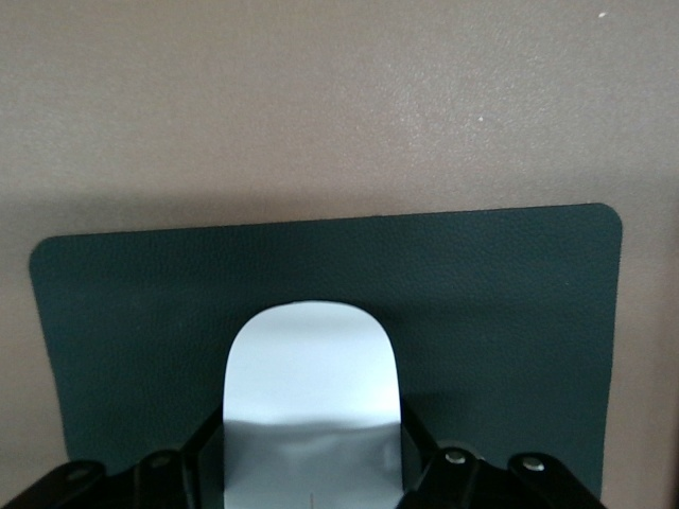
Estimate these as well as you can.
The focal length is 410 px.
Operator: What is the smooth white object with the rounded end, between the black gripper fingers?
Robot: A computer mouse
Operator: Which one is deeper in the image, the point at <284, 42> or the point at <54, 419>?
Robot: the point at <54, 419>
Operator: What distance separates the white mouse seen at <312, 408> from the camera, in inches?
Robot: 5.4 in
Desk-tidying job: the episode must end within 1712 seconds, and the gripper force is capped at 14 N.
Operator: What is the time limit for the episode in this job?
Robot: 1712 seconds
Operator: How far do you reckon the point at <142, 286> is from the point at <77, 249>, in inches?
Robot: 1.0 in
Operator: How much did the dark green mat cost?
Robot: The photo doesn't show what the mat cost, so I can't tell.
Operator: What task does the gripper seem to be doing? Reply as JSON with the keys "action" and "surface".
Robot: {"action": "grasping or placing an object", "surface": "dark green mat"}
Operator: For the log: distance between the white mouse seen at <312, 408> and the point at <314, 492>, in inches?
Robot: 1.1 in
